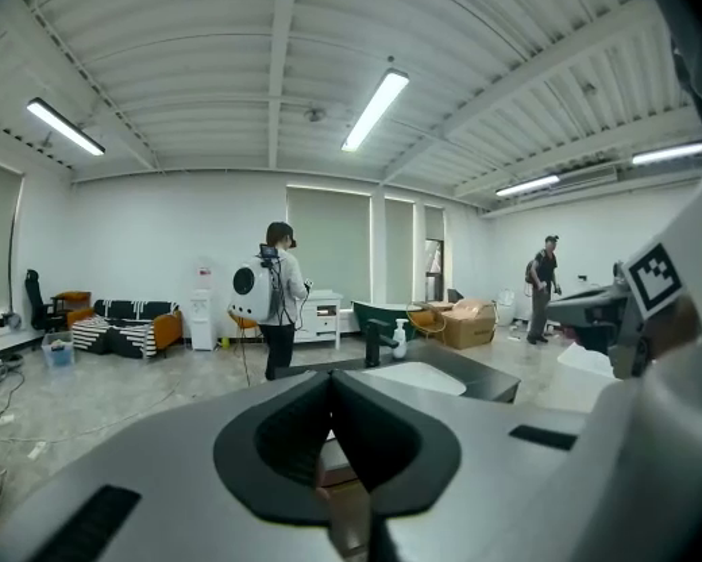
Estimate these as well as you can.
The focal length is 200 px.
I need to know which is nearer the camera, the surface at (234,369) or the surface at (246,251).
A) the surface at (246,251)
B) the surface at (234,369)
B) the surface at (234,369)
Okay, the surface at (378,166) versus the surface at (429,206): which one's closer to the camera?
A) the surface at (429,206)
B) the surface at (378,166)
B) the surface at (378,166)
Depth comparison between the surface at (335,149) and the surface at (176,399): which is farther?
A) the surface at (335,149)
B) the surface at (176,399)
A) the surface at (335,149)
